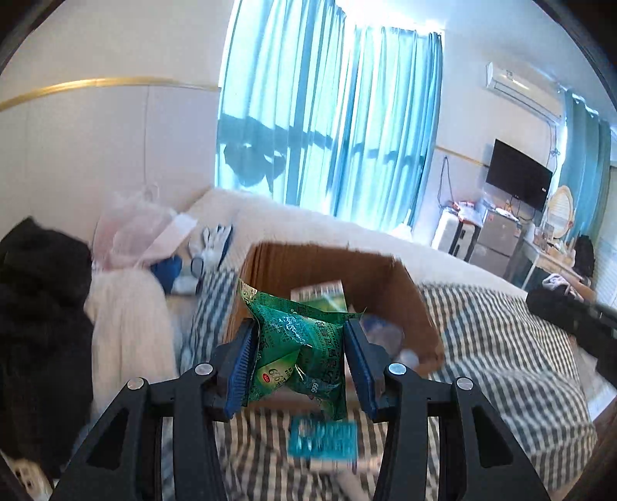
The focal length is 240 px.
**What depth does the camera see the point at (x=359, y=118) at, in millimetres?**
1934 mm.

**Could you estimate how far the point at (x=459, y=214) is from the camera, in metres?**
1.52 m.

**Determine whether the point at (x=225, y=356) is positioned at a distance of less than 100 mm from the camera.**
Yes.

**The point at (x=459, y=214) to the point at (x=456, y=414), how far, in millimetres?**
1940 mm.

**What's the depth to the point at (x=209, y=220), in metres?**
0.69 m.

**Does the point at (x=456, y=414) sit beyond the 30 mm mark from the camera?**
Yes.

